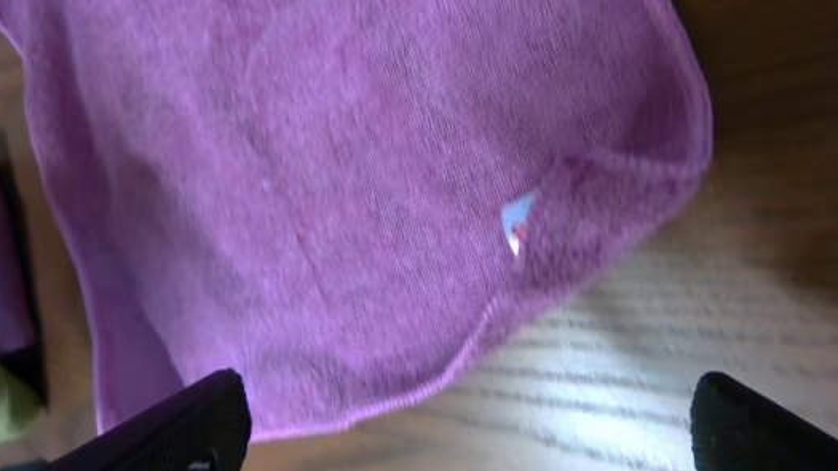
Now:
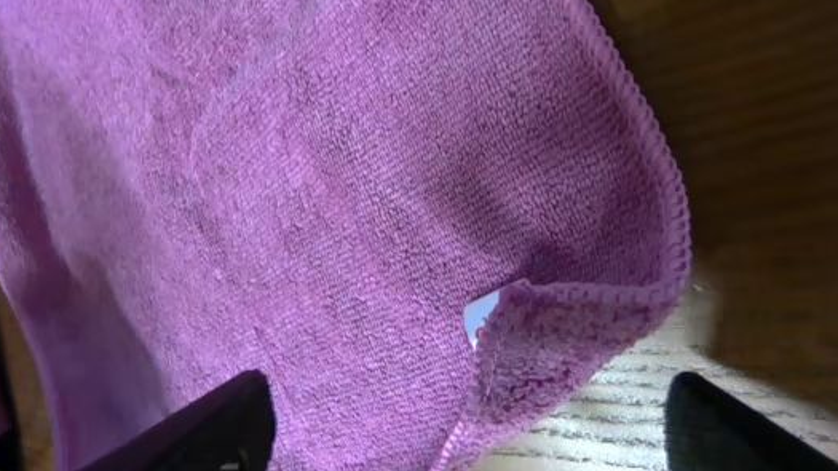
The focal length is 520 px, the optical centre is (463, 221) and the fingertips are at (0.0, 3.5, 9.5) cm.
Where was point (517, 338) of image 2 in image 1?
[563, 204]
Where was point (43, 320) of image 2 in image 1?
[83, 230]
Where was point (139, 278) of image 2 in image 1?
[183, 191]
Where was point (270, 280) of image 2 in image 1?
[317, 190]
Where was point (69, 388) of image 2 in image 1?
[106, 299]
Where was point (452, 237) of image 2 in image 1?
[494, 145]
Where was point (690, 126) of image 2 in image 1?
[717, 50]
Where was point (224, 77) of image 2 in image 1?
out of view
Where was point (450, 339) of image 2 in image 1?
[485, 237]
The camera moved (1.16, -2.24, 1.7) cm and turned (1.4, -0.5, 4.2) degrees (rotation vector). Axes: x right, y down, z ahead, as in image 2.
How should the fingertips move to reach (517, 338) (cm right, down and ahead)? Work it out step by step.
Same point in image 1: (563, 204)
Lens distortion: small
With the camera's turn undone = (563, 204) rotated by (-1.4, 0.5, -4.2) degrees = (567, 209)
Parallax in y = 209 − 338 = -129 px
Pixels from centre = 209 − 221 = -12 px
Depth = (focal length × move down − pixels from centre × move ahead) / parallax = (520 × (-2.24) − (-12) × 1.7) / (-129) = (-1164.8 − (-20.4)) / (-129) = -1144.4 / (-129) = 8.9 cm
Right of the camera = (x − centre x) × depth / focal length = (517 − 463) × 8.9 / 520 = 0.9 cm
Down from the camera = (y − centre y) × depth / focal length = (338 − 221) × 8.9 / 520 = 2.0 cm
From the fingertips = (right, down, depth) − fingertips = (0.9, 2.0, 8.9) − (0.0, 3.5, 9.5) = (0.9, -1.5, -0.6) cm
Between the fingers? maybe
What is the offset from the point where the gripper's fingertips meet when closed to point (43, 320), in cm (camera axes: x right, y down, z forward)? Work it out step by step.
Same point in image 1: (83, 230)
Lens distortion: small
With the camera's turn undone = (83, 230) rotated by (-1.4, 0.5, -4.2) degrees = (92, 270)
Parallax in y = 270 − 320 = -50 px
Pixels from centre = 270 − 221 = 49 px
Depth = (focal length × move down − pixels from centre × move ahead) / parallax = (520 × (-2.24) − 49 × 1.7) / (-50) = (-1164.8 − 83.3) / (-50) = -1248.1 / (-50) = 25.0 cm
Right of the camera ≈ -20.5 cm
Down from the camera ≈ 4.8 cm
From the fingertips = (right, down, depth) − fingertips = (-20.5, 4.8, 25.0) − (0.0, 3.5, 9.5) = (-20.5, 1.3, 15.5) cm
Between the fingers? no
